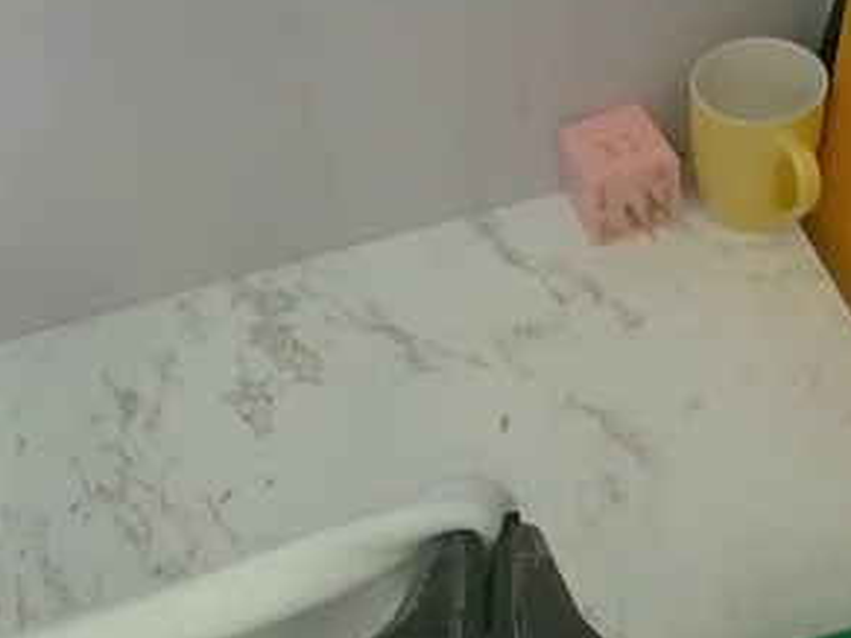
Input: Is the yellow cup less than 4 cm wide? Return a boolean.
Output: False
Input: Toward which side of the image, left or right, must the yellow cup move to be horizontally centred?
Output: left
